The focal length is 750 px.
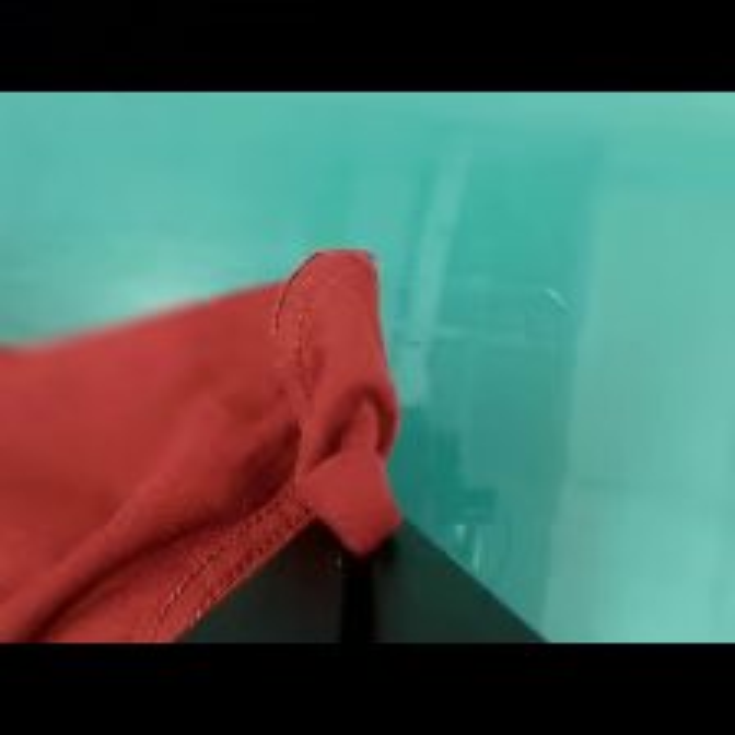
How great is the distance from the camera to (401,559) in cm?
13.5

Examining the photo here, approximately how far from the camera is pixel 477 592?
0.394 ft

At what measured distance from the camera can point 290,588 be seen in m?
0.12
